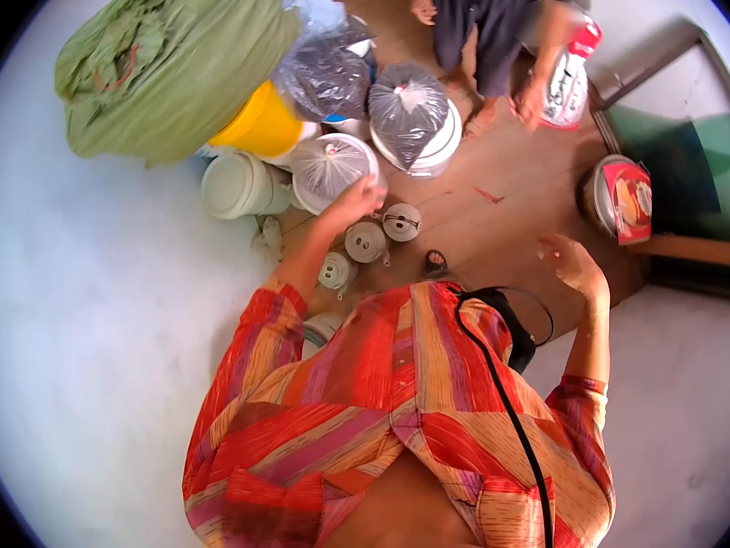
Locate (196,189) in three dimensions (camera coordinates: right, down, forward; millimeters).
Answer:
(-811, -401, 1121)

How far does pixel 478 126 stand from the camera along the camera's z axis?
1.137m

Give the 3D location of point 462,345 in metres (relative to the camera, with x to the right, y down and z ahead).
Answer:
(0.108, 0.080, 0.292)

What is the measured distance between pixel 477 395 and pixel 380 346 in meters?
0.123

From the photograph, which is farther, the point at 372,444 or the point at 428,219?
the point at 428,219

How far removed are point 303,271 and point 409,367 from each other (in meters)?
0.228

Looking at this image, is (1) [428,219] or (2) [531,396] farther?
(1) [428,219]

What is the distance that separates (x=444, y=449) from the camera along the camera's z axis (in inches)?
6.74

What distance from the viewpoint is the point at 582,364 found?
30.2 centimetres

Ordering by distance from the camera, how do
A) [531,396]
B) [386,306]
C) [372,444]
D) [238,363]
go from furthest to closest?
1. [386,306]
2. [238,363]
3. [531,396]
4. [372,444]

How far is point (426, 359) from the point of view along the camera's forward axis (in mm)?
277

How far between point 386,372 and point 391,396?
2.9 cm

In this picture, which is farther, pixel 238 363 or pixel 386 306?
pixel 386 306

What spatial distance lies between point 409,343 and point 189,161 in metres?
1.244

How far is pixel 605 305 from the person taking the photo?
0.290 metres

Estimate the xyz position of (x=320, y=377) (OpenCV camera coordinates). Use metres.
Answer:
(-0.041, 0.093, 0.240)

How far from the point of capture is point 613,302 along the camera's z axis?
103.7 centimetres

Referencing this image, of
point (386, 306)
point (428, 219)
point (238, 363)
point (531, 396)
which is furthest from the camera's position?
point (428, 219)

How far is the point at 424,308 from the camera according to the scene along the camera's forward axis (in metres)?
0.417

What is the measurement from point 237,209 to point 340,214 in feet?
2.945

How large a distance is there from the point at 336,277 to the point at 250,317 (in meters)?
0.901

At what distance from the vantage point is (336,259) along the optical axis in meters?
1.253

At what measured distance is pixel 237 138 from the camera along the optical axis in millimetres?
778
